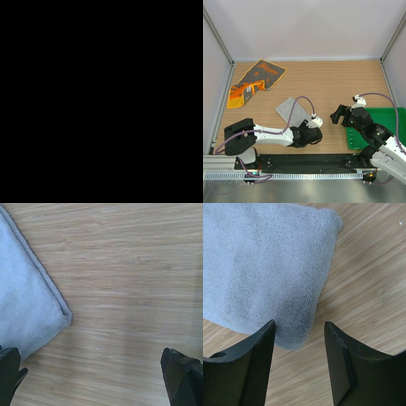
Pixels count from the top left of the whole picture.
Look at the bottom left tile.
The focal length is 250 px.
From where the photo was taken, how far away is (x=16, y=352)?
14.3 centimetres

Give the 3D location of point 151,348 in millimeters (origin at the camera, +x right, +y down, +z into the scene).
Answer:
(55, 48, 276)

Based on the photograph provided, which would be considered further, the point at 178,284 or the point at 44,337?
the point at 44,337

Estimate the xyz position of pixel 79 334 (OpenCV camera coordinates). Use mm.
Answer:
(-28, 38, 315)

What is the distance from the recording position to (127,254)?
30.3 cm

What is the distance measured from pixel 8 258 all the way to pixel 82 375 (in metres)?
0.194

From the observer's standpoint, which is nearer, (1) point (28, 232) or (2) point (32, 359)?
(2) point (32, 359)

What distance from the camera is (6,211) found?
39.4cm

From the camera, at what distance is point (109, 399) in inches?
11.37

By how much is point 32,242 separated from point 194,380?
0.321 metres

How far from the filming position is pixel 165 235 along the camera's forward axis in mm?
287

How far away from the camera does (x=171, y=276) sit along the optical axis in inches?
10.94

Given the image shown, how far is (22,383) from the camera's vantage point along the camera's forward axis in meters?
0.344

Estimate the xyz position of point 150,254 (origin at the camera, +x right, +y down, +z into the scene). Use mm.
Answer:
(55, -55, 291)

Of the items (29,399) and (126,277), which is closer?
(126,277)

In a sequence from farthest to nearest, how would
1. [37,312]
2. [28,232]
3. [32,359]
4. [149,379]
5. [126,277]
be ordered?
[28,232] → [32,359] → [37,312] → [126,277] → [149,379]

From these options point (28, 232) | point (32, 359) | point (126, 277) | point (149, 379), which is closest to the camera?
point (149, 379)

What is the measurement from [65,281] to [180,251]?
0.146 m

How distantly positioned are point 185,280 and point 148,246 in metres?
0.058

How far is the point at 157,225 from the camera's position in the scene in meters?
0.292

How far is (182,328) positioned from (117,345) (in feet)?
0.247

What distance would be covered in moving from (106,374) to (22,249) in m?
0.200

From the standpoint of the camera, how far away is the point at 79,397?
305 millimetres
